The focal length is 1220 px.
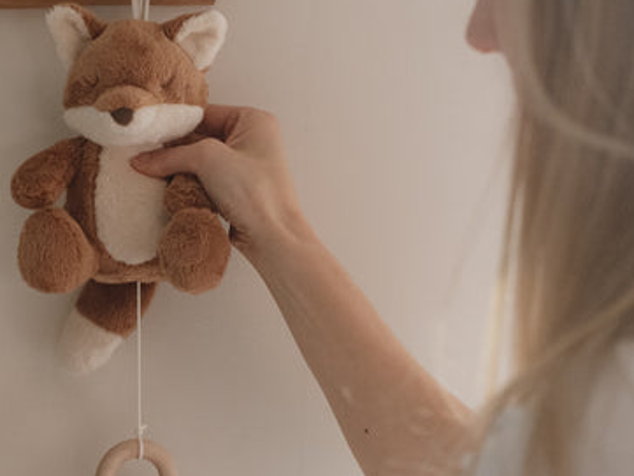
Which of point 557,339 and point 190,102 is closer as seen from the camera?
point 557,339

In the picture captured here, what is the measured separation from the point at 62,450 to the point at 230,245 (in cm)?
26

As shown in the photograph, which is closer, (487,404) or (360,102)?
(487,404)

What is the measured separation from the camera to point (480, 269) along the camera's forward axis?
109cm

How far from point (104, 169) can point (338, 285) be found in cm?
21

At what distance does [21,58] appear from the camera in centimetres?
104

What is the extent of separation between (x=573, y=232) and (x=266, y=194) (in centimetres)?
40

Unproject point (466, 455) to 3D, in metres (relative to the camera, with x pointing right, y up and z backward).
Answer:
(0.07, -0.11, -0.62)

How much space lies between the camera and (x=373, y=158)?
1.07 m

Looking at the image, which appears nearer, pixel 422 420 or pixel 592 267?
pixel 592 267

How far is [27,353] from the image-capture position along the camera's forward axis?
1.06 meters

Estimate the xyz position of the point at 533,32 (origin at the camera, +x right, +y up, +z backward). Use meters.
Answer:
(0.10, 0.10, -0.61)

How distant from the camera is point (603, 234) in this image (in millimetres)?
602

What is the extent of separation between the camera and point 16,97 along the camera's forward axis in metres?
1.04

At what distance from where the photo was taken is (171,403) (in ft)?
3.51

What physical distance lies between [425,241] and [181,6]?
0.97 feet

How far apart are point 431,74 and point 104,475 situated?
44 cm

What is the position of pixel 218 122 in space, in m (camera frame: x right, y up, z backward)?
(-0.08, 0.10, -1.01)

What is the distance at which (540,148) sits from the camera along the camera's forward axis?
0.62m

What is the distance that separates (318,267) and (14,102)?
306 millimetres

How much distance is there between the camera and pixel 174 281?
0.93 metres
